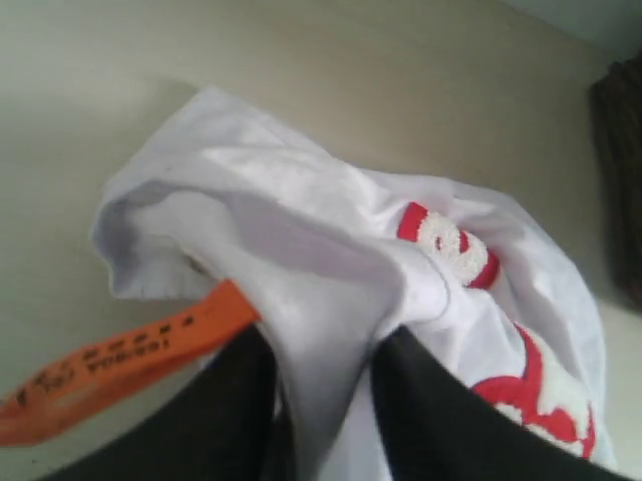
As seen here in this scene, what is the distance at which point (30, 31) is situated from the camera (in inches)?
11.71

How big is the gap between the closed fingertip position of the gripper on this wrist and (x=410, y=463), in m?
0.042

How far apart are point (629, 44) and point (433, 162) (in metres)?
0.283

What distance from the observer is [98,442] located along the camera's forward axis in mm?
217

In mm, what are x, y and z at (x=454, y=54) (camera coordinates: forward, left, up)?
(418, -114, 138)

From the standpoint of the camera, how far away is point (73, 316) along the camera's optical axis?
0.236m

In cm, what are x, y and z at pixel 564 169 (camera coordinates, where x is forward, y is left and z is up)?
(39.8, -19.5, 3.9)

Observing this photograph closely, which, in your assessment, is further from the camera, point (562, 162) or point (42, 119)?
point (562, 162)

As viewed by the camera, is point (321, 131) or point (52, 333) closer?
point (52, 333)

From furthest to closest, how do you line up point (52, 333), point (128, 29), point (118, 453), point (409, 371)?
point (128, 29) → point (52, 333) → point (409, 371) → point (118, 453)

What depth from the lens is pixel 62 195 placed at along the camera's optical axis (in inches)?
10.21

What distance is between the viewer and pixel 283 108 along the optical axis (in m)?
0.333

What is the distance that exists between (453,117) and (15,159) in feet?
0.963

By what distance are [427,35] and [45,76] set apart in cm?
29.0

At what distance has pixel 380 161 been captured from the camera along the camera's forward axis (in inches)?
13.35

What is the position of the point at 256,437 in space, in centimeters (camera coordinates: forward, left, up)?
(9.2, 1.2, -4.0)

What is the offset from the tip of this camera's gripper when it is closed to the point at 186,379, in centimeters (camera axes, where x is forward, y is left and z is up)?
(12.0, 6.6, -4.6)

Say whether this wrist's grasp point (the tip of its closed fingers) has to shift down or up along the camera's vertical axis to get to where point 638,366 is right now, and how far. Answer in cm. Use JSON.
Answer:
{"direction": "down", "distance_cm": 6.8}

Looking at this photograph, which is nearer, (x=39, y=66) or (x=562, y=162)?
(x=39, y=66)

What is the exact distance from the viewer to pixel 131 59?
0.311 meters

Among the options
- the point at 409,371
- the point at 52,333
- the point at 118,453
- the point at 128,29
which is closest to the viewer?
the point at 118,453

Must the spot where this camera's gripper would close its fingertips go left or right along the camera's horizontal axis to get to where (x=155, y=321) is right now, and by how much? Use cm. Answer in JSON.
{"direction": "left", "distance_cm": 8.3}

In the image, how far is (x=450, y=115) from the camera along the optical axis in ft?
1.257

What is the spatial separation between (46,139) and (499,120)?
1.052ft

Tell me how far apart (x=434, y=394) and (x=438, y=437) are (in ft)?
0.041

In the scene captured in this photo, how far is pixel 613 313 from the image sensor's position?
1.141ft

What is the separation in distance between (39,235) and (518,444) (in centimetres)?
24.6
